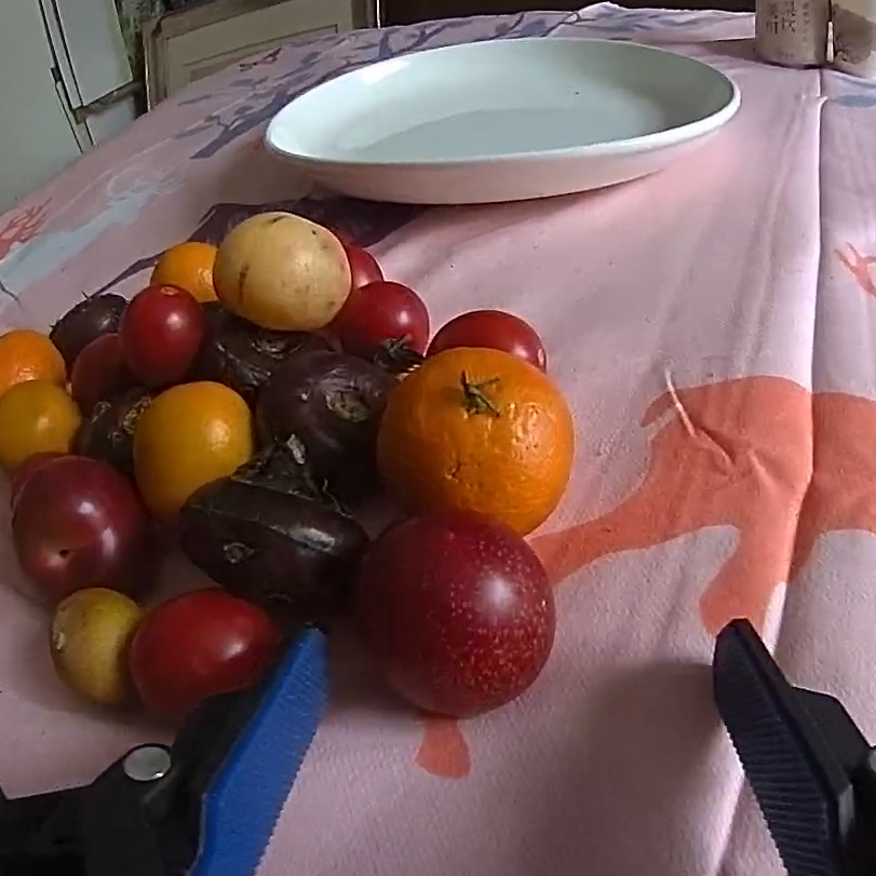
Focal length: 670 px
Which border of the frame, right or left, lies furthest from the red tomato at [201, 649]?
Right.
After rotating the image a quarter turn to the left, would the red tomato at [201, 649] sit above or below the dark red plum?
Below.
